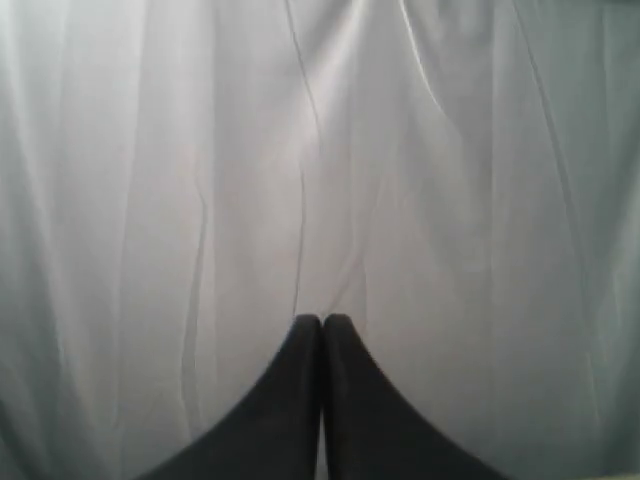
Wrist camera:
Q: What distance separates point (147, 217) from the camera?
A: In camera coordinates, point (147, 217) has a depth of 796 mm.
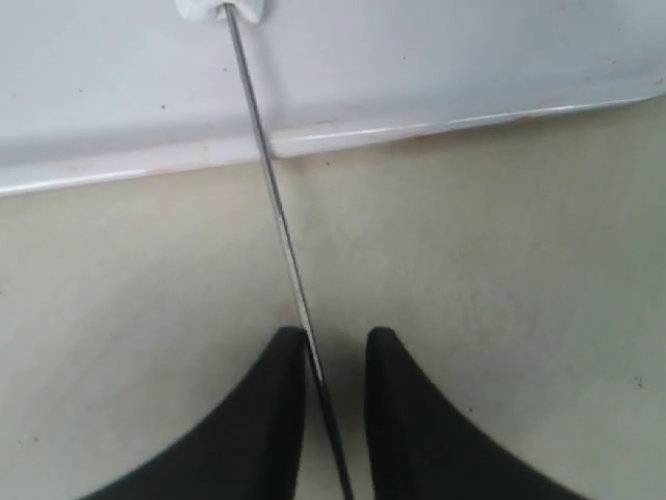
Q: What distance separates point (37, 90) from the camera?
A: In camera coordinates, point (37, 90) has a depth of 136 mm.
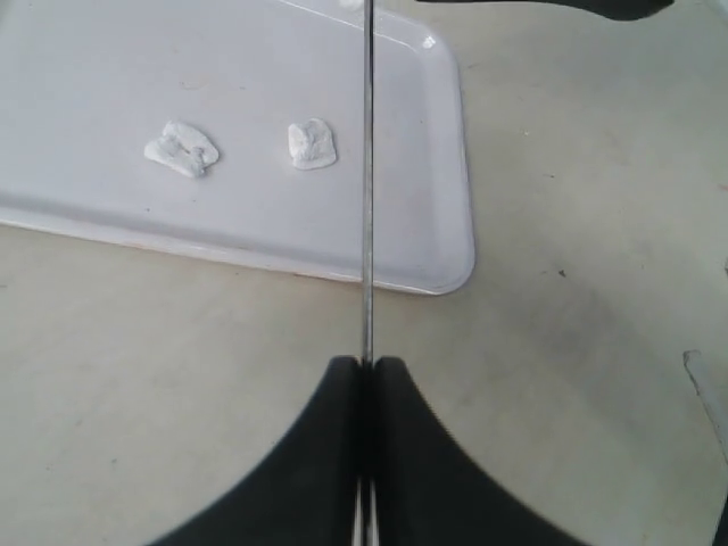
Q: What distance separates point (198, 382) from the camera?
A: In camera coordinates, point (198, 382) has a depth of 227 mm.
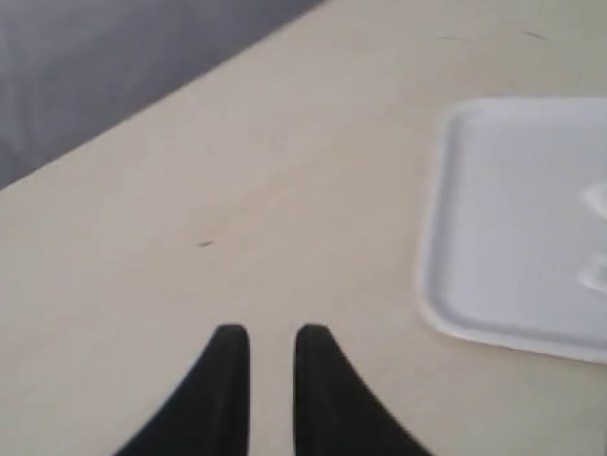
Q: What distance separates point (291, 143) from the camera?
A: In camera coordinates, point (291, 143) has a depth of 509 mm.
